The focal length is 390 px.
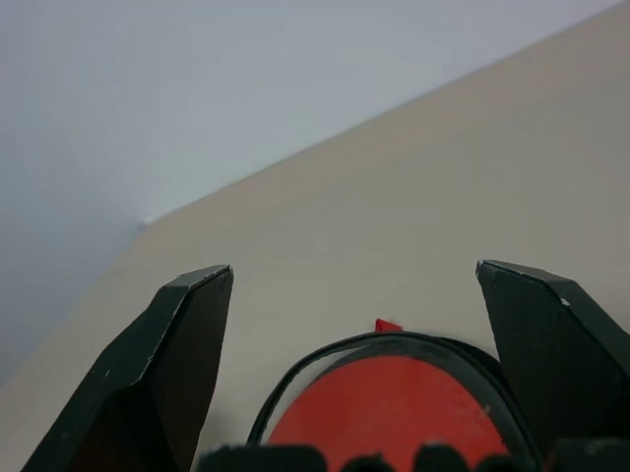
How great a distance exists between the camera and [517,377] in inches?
3.27

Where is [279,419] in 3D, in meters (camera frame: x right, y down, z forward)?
(-0.018, 0.108, 0.226)

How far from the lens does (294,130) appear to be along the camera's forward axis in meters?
0.67

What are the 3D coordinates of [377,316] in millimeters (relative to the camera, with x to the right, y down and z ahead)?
(49, 59, 281)

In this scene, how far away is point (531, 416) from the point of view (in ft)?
0.26

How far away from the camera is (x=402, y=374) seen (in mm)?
212

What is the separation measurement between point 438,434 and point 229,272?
0.463 ft

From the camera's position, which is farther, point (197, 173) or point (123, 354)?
point (197, 173)

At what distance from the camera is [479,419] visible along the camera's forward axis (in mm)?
177

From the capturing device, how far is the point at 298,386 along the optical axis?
0.825ft

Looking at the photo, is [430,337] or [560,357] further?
[430,337]

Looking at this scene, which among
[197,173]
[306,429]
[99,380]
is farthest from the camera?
[197,173]

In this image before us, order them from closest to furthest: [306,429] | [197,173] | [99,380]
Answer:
1. [99,380]
2. [306,429]
3. [197,173]

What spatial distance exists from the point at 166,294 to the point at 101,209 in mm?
898

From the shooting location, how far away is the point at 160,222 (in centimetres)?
82.0

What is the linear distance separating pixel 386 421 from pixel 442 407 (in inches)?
1.14

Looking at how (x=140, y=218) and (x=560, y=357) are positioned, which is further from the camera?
(x=140, y=218)

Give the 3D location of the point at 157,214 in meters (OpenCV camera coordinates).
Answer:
(-0.334, -0.045, 0.851)

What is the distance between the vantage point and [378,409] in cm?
20.3

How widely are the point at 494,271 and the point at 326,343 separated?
20.9 centimetres

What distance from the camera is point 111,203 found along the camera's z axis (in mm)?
844

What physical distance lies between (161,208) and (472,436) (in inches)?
31.00
